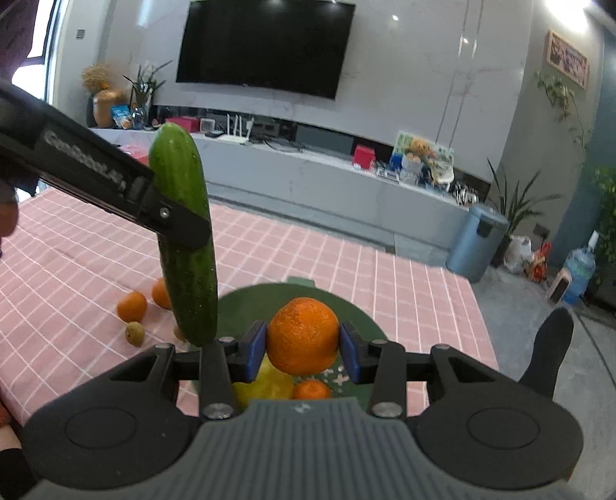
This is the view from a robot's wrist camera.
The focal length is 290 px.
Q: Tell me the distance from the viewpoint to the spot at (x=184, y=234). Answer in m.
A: 0.14
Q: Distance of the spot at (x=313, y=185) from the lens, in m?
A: 1.73
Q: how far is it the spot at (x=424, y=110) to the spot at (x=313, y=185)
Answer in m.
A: 0.89
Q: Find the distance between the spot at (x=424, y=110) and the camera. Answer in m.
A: 1.56
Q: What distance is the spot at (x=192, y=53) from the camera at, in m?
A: 1.58
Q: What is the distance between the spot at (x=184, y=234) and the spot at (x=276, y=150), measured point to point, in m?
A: 1.70
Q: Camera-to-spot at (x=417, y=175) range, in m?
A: 1.68
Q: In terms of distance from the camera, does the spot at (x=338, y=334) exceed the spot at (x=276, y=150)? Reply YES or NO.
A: NO
